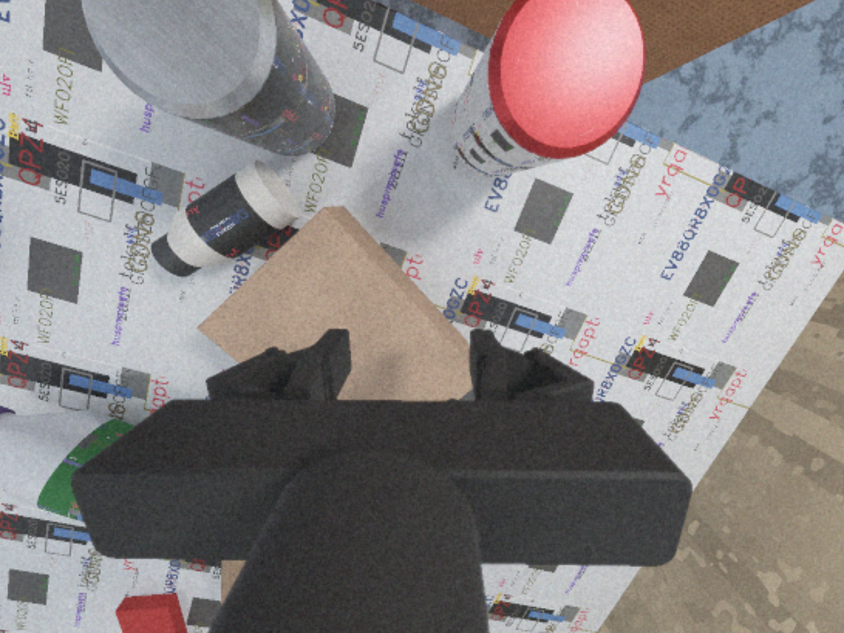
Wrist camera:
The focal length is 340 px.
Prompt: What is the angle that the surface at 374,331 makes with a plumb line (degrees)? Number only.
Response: 90

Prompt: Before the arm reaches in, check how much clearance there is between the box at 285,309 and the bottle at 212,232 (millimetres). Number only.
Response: 12

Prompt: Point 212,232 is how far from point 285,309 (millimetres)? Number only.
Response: 70

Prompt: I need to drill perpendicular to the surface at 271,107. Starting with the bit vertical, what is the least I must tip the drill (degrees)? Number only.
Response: 90

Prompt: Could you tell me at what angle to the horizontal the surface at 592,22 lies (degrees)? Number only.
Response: 0

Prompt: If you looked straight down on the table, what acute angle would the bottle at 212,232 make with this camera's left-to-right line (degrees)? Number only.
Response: 31

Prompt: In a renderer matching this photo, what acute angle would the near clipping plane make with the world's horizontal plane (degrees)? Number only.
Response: 19

